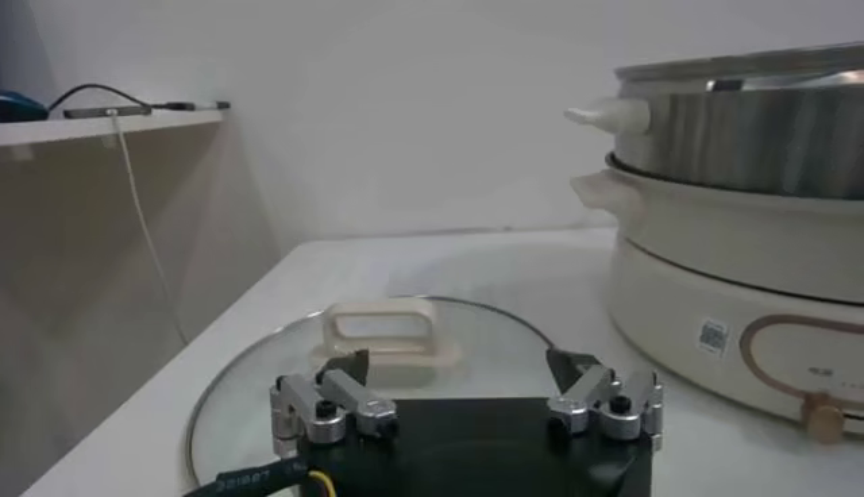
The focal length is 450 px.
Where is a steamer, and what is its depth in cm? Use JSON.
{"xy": [756, 203], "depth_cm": 24.6}
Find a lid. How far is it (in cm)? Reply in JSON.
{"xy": [393, 354], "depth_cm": 33.1}
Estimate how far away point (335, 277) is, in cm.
56.3
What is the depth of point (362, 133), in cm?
65.9
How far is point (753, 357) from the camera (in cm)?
27.3
